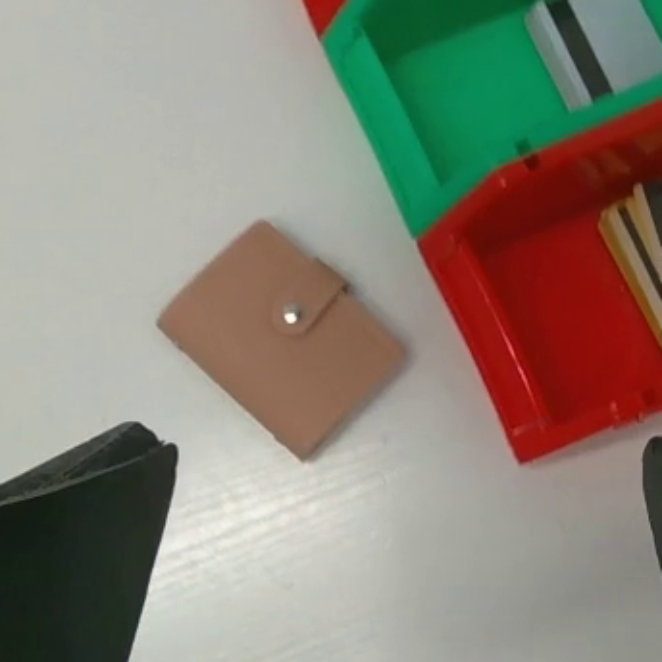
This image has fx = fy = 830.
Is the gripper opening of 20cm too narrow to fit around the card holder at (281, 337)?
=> no
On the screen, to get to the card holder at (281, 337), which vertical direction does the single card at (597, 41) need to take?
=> down
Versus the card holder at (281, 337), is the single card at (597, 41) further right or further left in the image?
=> right
